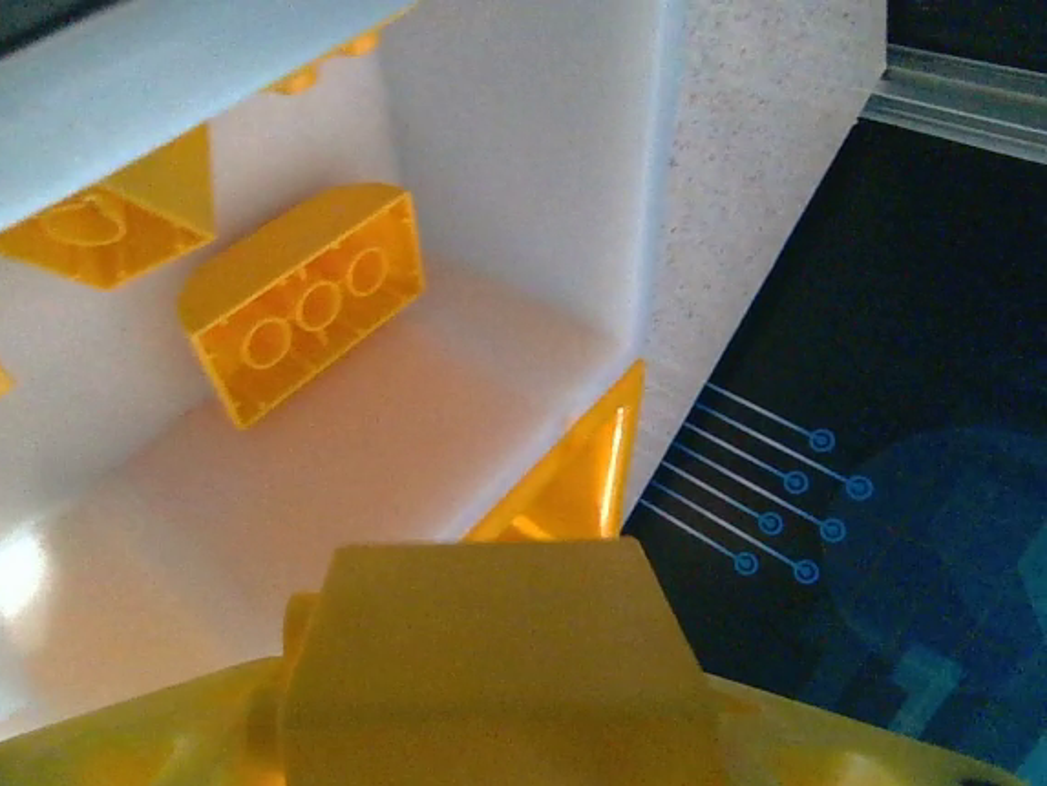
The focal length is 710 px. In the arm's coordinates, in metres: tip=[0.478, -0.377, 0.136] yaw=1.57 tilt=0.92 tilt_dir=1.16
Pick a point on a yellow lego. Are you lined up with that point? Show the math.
Yellow lego: pixel (499, 677)
Spot straight below the gripper: (49, 351)
Error right in the image ≈ -0.003 m
Error up in the image ≈ 0.020 m, ignoring height (the point only appears below the landing spot because of the viewpoint)
Image right, in the arm's axes = (cos(yaw), sin(yaw)) = (cos(1.57), sin(1.57)) = (0.001, 1.000)
Image up, in the arm's axes = (-sin(yaw), cos(yaw)) = (-1.000, 0.001)
Move = error right × image right + error up × image up = -0.003 × (0.001, 1.000) + 0.020 × (-1.000, 0.001) = (-0.020, -0.003) m
New position = tip + move = (0.478, -0.377) + (-0.020, -0.003) = (0.458, -0.380) m
Length of the move = √((-0.020)² + (-0.003)²) = 0.02022 m
Lined up (within 0.02 m)? 0.02022 ≥ 0.02, so no
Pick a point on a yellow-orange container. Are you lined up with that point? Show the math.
Yellow-orange container: pixel (587, 479)
Spot straight below the gripper: (49, 351)
Error right in the image ≈ 0.112 m
Error up in the image ≈ -0.087 m
Image right, in the arm's axes = (cos(yaw), sin(yaw)) = (cos(1.57), sin(1.57)) = (0.001, 1.000)
Image up, in the arm's axes = (-sin(yaw), cos(yaw)) = (-1.000, 0.001)
Move = error right × image right + error up × image up = 0.112 × (0.001, 1.000) + (-0.087) × (-1.000, 0.001) = (0.087, 0.112) m
New position = tip + move = (0.478, -0.377) + (0.087, 0.112) = (0.565, -0.265) m
Length of the move = √(0.087² + 0.112²) = 0.142 m
Lined up (within 0.02 m)? 0.142 ≥ 0.02, so no
